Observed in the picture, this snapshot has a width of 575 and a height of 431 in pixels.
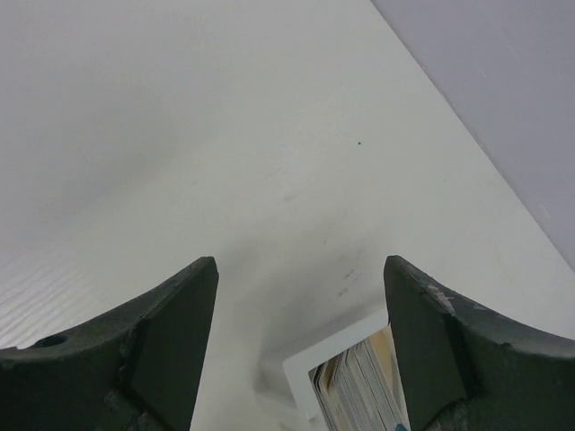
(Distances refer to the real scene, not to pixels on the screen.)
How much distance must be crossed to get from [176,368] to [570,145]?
41.8cm

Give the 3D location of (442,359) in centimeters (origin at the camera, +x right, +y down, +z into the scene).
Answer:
(3.5, 3.3, 8.6)

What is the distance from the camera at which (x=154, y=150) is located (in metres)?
0.282

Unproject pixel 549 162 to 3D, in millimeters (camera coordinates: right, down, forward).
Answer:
(272, -55, 388)

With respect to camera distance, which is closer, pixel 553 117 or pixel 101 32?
pixel 101 32

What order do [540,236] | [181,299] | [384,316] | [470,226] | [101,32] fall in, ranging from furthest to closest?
[540,236] > [470,226] > [101,32] > [384,316] > [181,299]

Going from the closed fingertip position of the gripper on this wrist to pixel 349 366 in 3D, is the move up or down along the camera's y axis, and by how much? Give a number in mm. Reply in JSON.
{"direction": "down", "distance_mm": 69}

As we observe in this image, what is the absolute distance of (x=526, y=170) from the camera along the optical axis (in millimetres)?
411

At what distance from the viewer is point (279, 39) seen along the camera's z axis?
0.353 m

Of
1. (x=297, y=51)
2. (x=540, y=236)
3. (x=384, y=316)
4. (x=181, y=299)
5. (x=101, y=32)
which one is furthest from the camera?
(x=540, y=236)

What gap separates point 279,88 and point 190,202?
132 millimetres

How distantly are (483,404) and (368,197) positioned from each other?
0.290 m

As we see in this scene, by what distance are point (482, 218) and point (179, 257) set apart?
313mm

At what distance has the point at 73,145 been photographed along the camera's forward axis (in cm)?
26.1

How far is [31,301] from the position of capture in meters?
0.231

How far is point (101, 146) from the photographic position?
0.879ft

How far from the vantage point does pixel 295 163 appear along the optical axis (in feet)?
1.070

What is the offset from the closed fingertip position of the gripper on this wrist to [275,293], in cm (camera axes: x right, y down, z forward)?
(-1.4, 3.9, 14.2)

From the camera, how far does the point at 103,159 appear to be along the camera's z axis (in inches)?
10.50

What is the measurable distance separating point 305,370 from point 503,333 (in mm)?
150

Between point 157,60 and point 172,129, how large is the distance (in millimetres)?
57

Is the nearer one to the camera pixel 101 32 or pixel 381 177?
pixel 101 32

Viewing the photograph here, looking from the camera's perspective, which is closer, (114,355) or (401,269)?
(114,355)

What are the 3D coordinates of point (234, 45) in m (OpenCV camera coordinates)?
(-0.044, -0.145, 0.332)

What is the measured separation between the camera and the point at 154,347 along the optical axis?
0.287 ft

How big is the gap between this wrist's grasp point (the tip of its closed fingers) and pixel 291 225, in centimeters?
16.2

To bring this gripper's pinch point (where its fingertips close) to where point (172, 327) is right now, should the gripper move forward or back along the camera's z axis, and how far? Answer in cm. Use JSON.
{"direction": "back", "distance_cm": 5.0}
